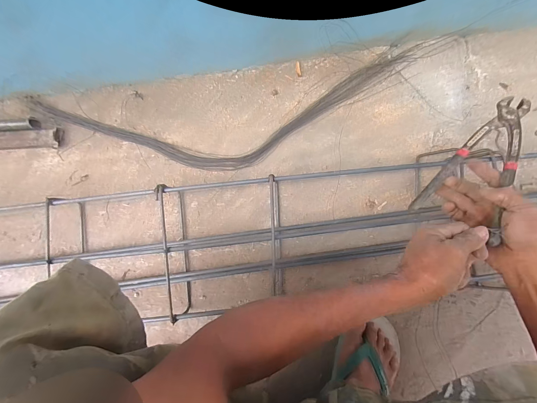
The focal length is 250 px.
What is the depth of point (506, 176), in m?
0.346
